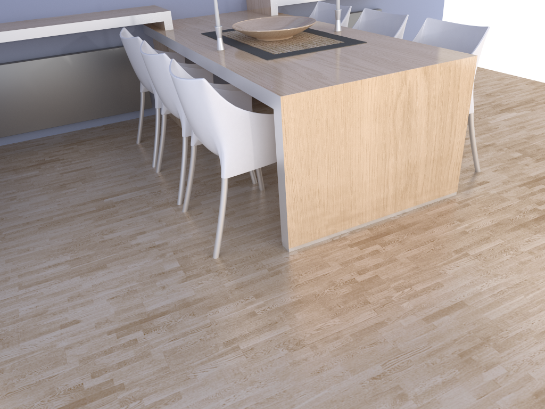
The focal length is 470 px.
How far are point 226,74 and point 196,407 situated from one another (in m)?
1.47

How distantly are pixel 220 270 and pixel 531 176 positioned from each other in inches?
71.3

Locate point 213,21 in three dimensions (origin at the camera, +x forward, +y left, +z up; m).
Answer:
(3.54, 0.44, 1.37)

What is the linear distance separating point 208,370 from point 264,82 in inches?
44.9

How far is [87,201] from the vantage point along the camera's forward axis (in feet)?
8.80

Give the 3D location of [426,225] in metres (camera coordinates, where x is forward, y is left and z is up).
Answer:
(2.25, -0.73, -0.10)

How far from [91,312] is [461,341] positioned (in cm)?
138

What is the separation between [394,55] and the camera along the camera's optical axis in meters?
2.24

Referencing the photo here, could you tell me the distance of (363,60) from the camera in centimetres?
218

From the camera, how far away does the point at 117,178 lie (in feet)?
9.58

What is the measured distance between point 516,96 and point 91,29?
325 centimetres

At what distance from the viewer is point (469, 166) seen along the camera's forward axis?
2.76 m

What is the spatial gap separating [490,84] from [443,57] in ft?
7.56

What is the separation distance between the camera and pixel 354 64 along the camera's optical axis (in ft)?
7.00

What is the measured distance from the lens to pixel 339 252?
2.11 meters

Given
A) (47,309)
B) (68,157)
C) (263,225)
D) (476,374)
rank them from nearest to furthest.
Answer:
(476,374), (47,309), (263,225), (68,157)

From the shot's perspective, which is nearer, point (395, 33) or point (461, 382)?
point (461, 382)

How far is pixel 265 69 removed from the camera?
215cm

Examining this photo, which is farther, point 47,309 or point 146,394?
point 47,309

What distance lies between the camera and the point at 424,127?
218 cm

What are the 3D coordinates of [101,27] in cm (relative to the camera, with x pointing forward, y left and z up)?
(310, 112, 116)

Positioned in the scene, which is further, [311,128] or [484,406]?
[311,128]

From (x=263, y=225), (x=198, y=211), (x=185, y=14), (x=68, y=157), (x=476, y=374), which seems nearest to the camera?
(x=476, y=374)
